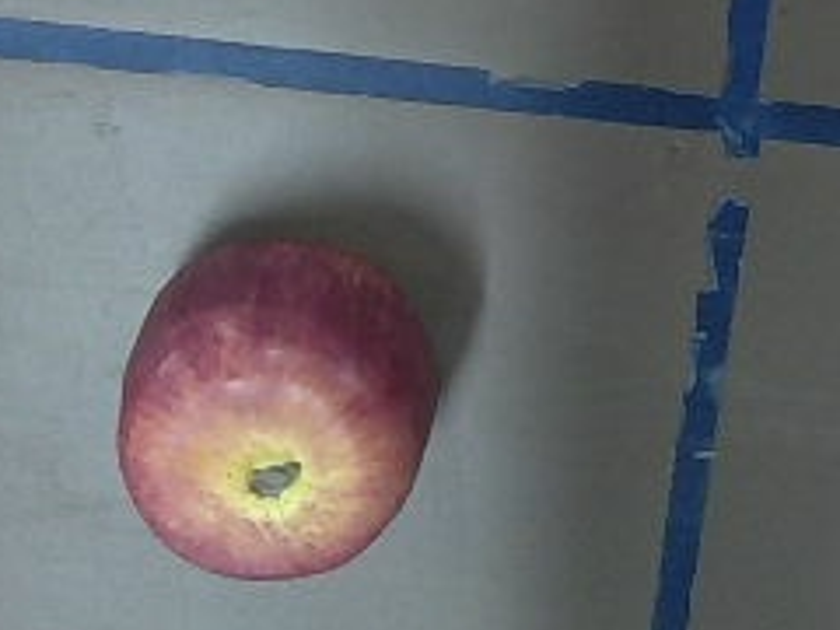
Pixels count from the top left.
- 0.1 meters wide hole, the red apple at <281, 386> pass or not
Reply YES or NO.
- YES
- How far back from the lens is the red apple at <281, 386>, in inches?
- 14.1 inches or so.
